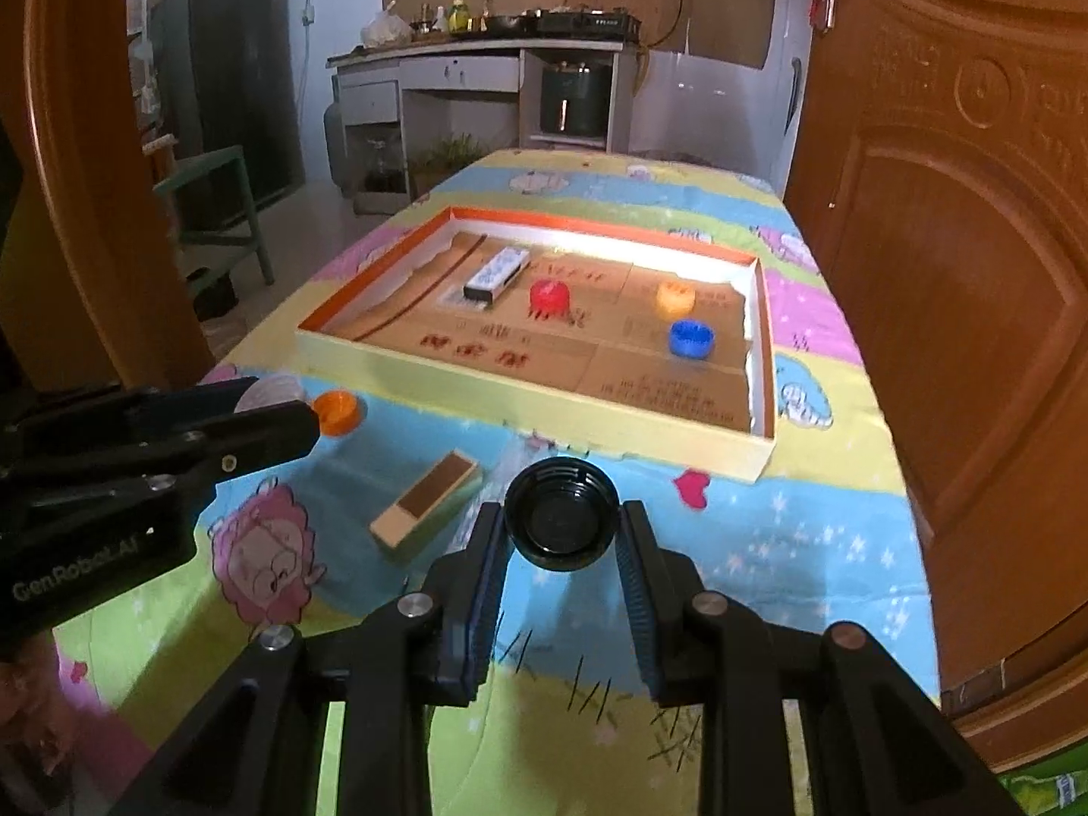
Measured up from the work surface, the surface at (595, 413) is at three centimetres.
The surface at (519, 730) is zero centimetres above the work surface.
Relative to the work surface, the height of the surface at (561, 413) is two centimetres.
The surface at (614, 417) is three centimetres above the work surface.
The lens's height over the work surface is nineteen centimetres.
